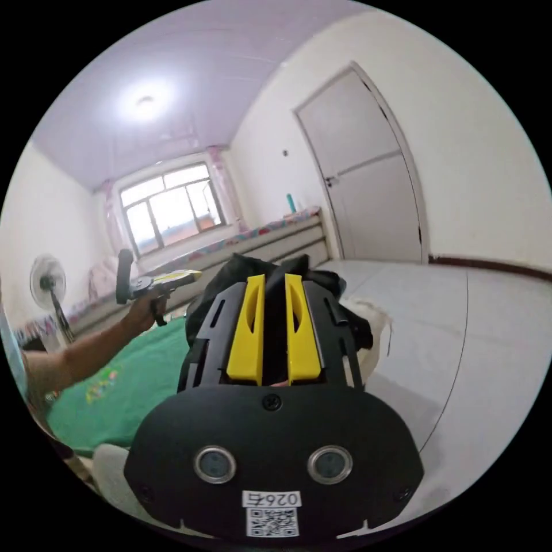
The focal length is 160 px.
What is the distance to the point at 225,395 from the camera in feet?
0.15

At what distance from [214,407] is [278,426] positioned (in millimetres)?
21

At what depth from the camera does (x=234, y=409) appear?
0.04m

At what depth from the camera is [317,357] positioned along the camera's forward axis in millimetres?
65

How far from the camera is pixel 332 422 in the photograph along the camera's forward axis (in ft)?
0.12

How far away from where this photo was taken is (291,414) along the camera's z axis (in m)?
0.04

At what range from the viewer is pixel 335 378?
0.06 meters

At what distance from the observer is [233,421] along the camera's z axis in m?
0.04

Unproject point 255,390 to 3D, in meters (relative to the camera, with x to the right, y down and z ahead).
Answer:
(-0.007, 0.038, 0.048)

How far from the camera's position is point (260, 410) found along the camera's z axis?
0.137 ft

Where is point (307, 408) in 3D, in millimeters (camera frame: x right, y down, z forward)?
(10, 41, 42)

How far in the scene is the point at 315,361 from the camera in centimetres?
6.3

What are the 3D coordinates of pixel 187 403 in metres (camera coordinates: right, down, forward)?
(-0.031, 0.043, 0.042)

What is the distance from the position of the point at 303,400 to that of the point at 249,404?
1.8 cm
